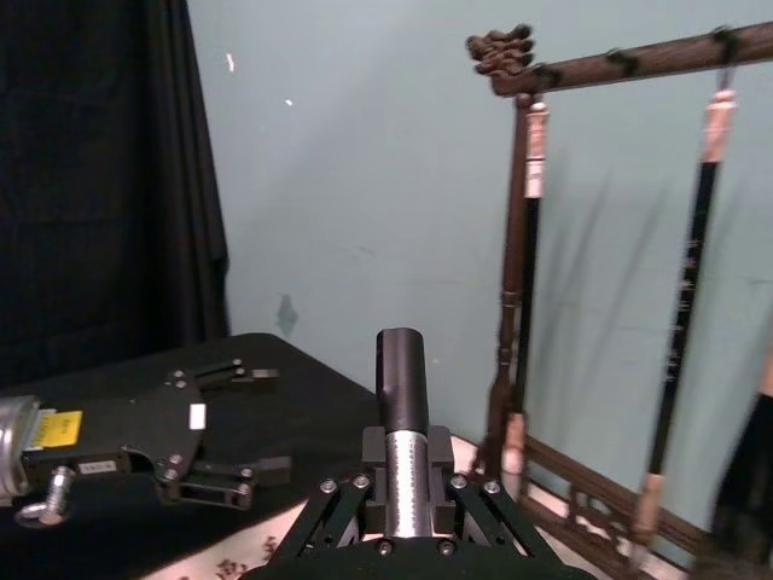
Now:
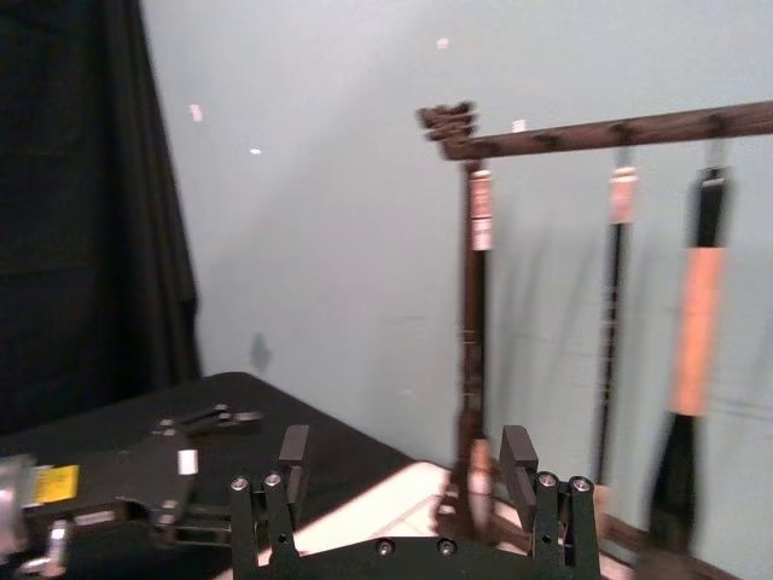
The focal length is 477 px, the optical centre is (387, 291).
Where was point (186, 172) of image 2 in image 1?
[219, 126]
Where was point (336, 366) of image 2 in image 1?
[359, 330]
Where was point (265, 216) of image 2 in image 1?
[295, 174]
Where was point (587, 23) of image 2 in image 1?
out of view
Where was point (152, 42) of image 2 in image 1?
out of view
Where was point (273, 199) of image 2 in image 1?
[303, 156]
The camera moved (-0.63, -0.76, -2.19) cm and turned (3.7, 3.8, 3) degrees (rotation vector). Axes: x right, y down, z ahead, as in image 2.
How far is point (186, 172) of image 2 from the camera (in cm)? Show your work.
In image 1: (219, 126)
Lens distortion: small
With the camera's turn undone = (219, 126) rotated by (-3.7, -3.8, -3) degrees = (178, 166)
Parallax in x = 178 − 186 = -8 px, too small to triangulate
Estimated depth ≈ 103.8 cm
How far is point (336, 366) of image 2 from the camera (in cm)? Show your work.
In image 1: (359, 330)
Lens distortion: small
With the camera's turn undone = (359, 330) rotated by (-3.7, -3.8, -3) degrees = (330, 364)
Parallax in x = 330 − 336 = -6 px, too small to triangulate
Estimated depth ≈ 71.9 cm
